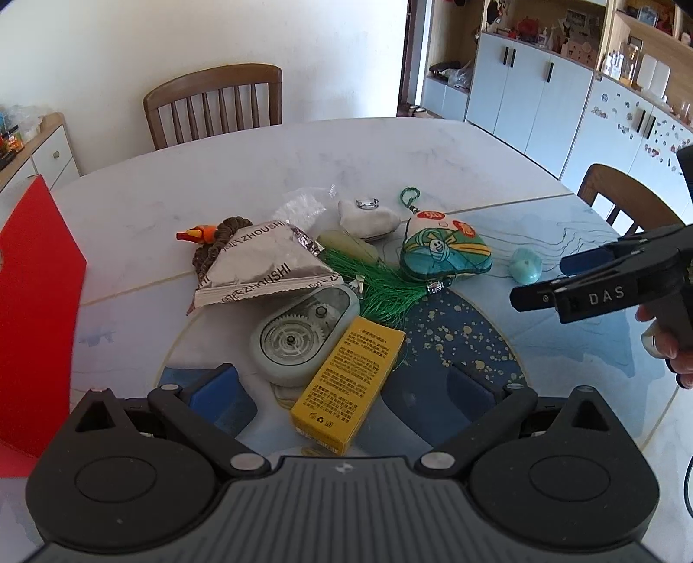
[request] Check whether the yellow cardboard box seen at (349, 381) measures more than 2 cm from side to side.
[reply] Yes
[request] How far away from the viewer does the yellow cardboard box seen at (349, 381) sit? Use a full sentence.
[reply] The yellow cardboard box seen at (349, 381) lies at roughly 15.8 cm from the camera.
